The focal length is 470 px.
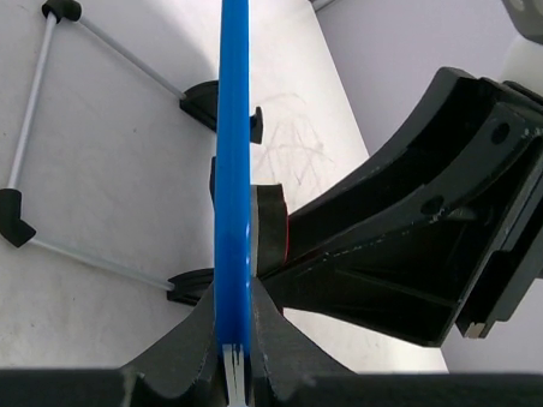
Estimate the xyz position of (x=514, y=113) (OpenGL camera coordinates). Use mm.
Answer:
(82, 30, -165)

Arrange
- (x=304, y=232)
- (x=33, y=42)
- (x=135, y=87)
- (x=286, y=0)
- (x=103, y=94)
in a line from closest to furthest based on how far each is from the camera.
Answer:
(x=304, y=232) < (x=33, y=42) < (x=103, y=94) < (x=135, y=87) < (x=286, y=0)

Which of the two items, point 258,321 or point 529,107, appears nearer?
point 258,321

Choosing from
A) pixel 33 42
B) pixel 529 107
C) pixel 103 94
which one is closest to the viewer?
pixel 529 107

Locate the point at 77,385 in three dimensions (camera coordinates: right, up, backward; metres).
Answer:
(-0.014, -0.013, -0.032)

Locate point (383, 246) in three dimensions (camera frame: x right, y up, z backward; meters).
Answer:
(0.044, -0.017, -0.189)

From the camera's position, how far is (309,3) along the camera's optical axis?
76.2 centimetres

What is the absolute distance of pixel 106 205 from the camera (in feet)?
0.822

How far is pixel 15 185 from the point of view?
0.205 meters

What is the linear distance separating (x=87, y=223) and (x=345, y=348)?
11.37 inches

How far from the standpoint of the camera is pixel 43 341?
19.2cm

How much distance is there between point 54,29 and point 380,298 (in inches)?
9.02

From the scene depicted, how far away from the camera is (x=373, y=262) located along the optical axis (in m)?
0.194

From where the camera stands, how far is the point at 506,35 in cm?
70.2

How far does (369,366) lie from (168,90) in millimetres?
324

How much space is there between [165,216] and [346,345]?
0.790 ft

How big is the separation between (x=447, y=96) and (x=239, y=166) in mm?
137

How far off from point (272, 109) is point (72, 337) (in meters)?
0.334

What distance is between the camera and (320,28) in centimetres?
76.6

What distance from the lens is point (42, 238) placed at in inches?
8.23

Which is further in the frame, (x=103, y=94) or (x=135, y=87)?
(x=135, y=87)

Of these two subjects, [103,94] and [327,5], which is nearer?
[103,94]

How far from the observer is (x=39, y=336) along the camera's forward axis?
0.191 meters
